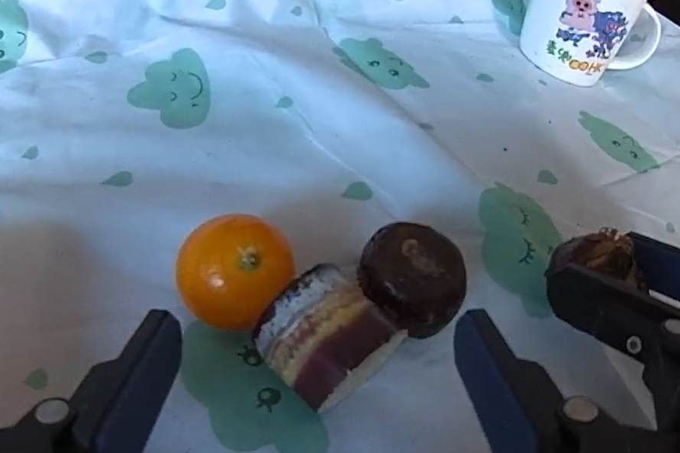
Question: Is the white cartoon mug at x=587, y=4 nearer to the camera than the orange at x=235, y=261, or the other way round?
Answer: The orange.

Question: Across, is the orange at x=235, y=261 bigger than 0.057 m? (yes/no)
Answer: No.

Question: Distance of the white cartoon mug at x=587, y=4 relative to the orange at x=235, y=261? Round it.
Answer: Approx. 0.30 m.

